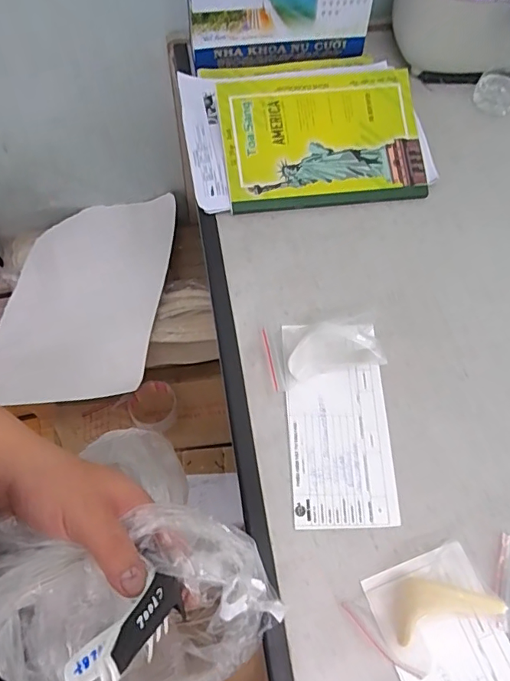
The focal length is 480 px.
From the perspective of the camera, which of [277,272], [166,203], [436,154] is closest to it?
[277,272]

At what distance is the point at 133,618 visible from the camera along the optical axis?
0.250 meters

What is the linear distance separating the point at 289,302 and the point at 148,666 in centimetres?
36.8

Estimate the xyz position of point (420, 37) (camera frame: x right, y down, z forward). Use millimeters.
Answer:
(230, -423, 684)

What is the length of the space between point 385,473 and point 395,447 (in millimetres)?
29

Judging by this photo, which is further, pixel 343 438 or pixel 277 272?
pixel 277 272

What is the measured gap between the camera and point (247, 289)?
54.9 cm

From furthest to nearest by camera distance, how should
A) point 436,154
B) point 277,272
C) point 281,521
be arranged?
1. point 436,154
2. point 277,272
3. point 281,521

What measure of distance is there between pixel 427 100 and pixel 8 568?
2.423 feet

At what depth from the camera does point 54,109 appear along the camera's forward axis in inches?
30.64

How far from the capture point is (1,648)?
0.248 meters

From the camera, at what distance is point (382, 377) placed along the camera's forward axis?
50.8 centimetres

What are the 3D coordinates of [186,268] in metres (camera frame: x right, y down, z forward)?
(-0.151, -0.158, 1.065)

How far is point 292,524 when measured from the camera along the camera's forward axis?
449 millimetres

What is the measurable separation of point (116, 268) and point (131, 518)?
68.1cm

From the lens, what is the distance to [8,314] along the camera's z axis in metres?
0.882

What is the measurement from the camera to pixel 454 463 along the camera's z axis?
1.573ft

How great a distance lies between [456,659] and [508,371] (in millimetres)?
282

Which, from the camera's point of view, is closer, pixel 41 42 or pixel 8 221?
pixel 41 42

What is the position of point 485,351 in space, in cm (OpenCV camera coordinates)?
(25.2, 1.3, 53.0)

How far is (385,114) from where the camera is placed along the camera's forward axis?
2.043 feet

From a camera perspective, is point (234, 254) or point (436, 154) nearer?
point (234, 254)

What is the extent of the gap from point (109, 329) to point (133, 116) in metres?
0.373
